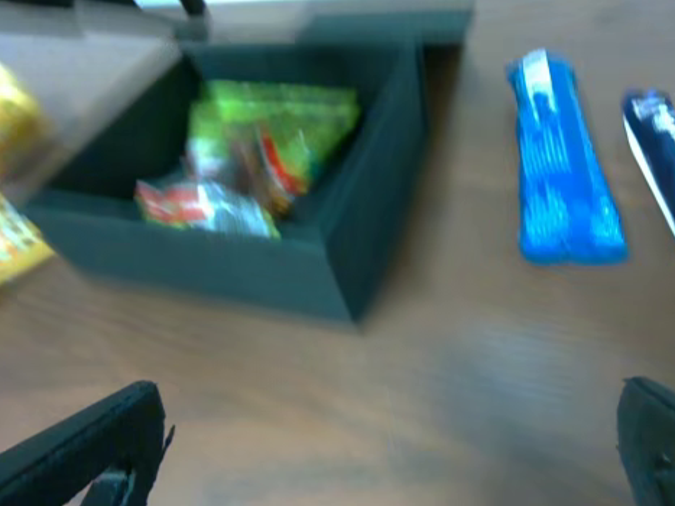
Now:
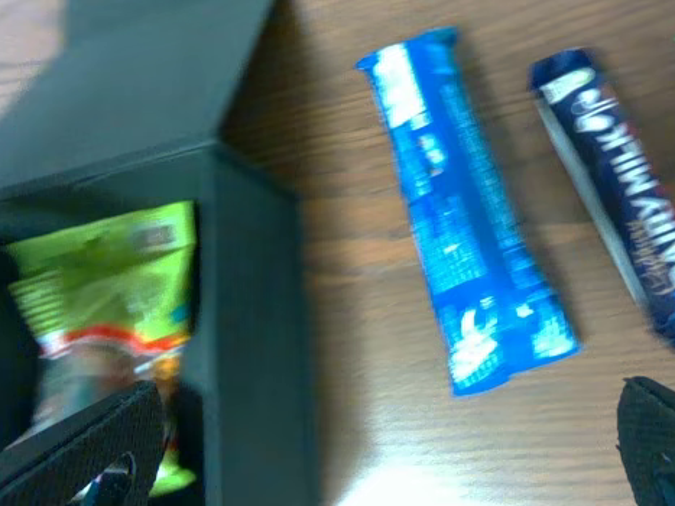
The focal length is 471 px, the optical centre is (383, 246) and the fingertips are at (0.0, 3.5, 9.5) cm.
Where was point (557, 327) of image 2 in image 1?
[613, 226]
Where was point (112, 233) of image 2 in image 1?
[287, 97]
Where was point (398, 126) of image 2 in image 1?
[530, 88]
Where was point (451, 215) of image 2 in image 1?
[555, 139]
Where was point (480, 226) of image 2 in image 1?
[574, 149]
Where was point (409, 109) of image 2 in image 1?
[541, 80]
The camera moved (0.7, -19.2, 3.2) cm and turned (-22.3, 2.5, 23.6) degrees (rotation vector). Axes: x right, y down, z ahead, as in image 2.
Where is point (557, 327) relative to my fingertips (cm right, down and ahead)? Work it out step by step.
Match in image 1: (613, 226)
Lens distortion: small
With the camera's turn undone = (613, 226) rotated by (22.3, -2.5, -23.6) degrees = (548, -66)
Parallax in y = -66 - 327 = -393 px
Pixels from centre = -66 - 246 = -312 px
Depth = (focal length × move down - pixels from centre × move ahead) / parallax = (471 × (-19.2) - (-312) × 3.2) / (-393) = (-9043.2 - (-998.4)) / (-393) = -8044.8 / (-393) = 20.5 cm
Right of the camera = (x - centre x) × depth / focal length = (557 - 383) × 20.5 / 471 = 7.6 cm
Down from the camera = (y - centre y) × depth / focal length = (327 - 246) × 20.5 / 471 = 3.5 cm
From the fingertips = (right, down, depth) - fingertips = (7.6, 3.5, 20.5) - (0.0, 3.5, 9.5) = (7.6, 0.0, 11.0) cm
Between the fingers? no
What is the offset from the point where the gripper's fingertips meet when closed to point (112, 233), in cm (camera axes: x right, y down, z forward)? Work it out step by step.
Match in image 1: (287, 97)
Lens distortion: small
With the camera's turn undone = (287, 97) rotated by (22.3, -2.5, -23.6) degrees = (136, -70)
Parallax in y = -70 - 233 = -303 px
Pixels from centre = -70 - 246 = -316 px
Depth = (focal length × move down - pixels from centre × move ahead) / parallax = (471 × (-19.2) - (-316) × 3.2) / (-303) = (-9043.2 - (-1011.2)) / (-303) = -8032 / (-303) = 26.5 cm
Right of the camera ≈ -15.4 cm
Down from the camera ≈ -0.7 cm
From the fingertips = (right, down, depth) - fingertips = (-15.4, -0.7, 26.5) - (0.0, 3.5, 9.5) = (-15.4, -4.2, 17.0) cm
Between the fingers? no
